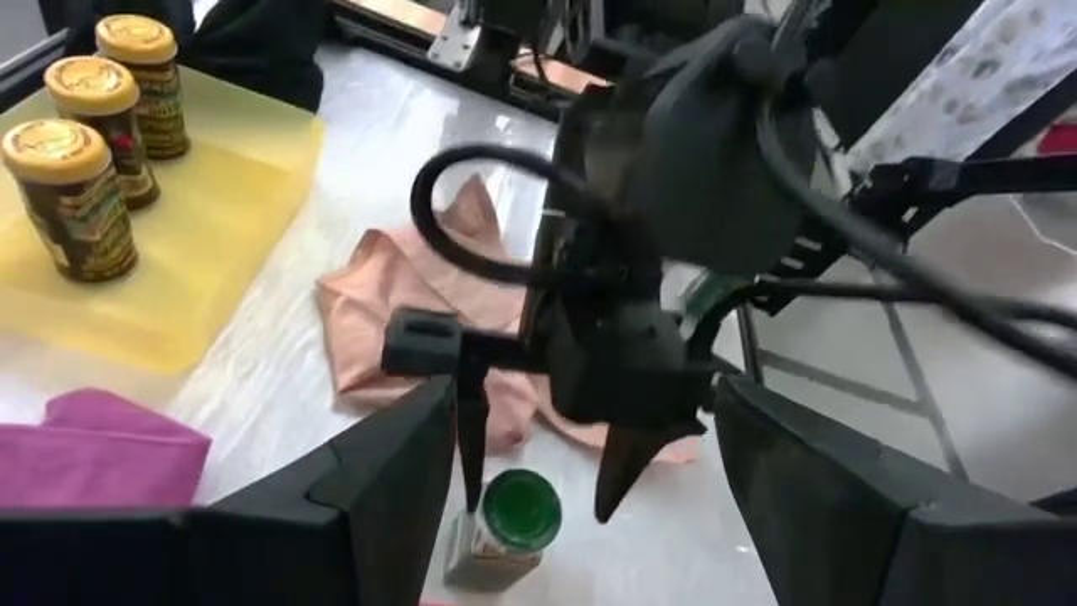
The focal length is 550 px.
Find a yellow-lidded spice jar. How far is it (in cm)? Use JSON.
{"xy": [58, 159], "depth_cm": 32.3}
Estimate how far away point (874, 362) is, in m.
2.31
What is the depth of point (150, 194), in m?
0.45
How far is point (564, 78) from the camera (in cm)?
79.1
